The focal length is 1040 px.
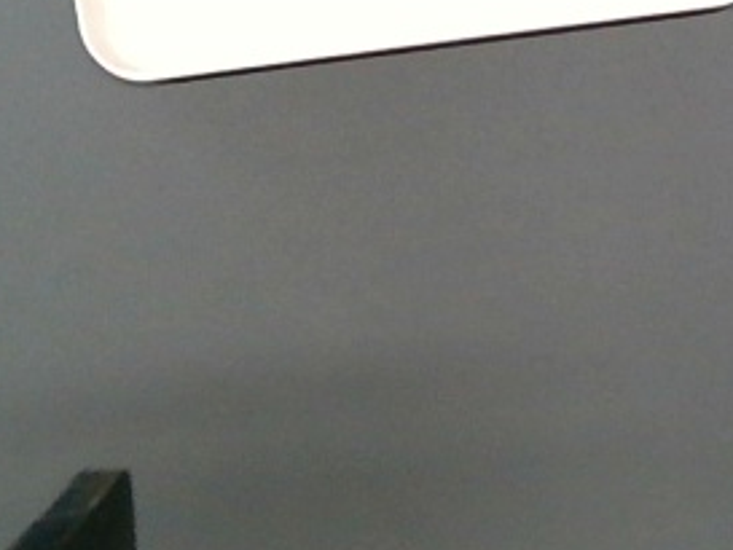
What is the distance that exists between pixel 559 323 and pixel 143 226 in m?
0.239

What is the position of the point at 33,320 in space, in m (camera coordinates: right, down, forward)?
(-0.187, 0.024, 0.623)

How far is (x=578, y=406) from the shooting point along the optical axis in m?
0.586

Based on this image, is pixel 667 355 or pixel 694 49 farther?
pixel 667 355

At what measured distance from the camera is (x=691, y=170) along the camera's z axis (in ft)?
1.792

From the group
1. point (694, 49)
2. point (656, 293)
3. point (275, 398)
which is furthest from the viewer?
point (275, 398)

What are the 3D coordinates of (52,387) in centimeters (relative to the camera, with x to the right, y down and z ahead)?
(-17.7, 6.2, 63.0)

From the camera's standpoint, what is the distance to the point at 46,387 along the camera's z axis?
2.069ft

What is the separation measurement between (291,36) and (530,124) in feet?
0.457

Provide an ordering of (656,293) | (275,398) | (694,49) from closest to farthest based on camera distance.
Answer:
(694,49) → (656,293) → (275,398)

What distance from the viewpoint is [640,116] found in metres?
0.544

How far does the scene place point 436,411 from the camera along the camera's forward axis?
1.966ft

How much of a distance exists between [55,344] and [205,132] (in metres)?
0.152

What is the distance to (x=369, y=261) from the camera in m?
0.585

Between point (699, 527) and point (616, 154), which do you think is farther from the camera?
point (699, 527)

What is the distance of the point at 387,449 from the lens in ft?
1.997

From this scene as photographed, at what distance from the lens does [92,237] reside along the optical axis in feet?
1.989

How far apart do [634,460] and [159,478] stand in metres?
0.272

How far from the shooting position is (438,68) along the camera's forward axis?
55.5cm

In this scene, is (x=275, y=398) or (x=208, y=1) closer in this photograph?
(x=208, y=1)

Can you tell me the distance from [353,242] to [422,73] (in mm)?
102

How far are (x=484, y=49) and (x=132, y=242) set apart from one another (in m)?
0.225

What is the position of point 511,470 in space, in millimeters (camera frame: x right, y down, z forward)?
(83, 110, 601)
